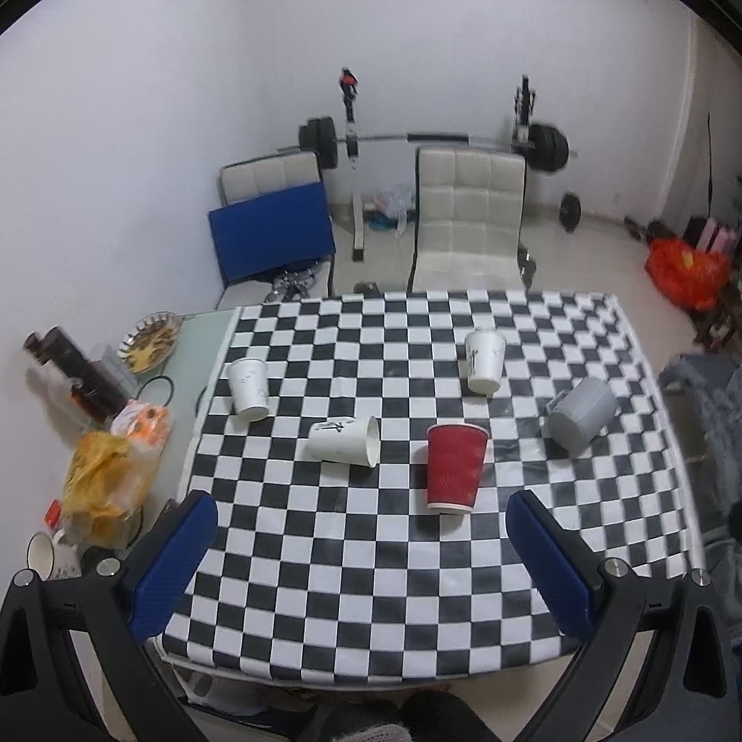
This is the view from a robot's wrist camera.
estimated depth of the white paper cup at column 342, row 438 = 0.505 m
grip width for the white paper cup at column 342, row 438 = 0.069 m
depth to the red cup at column 457, row 449 = 0.472 m
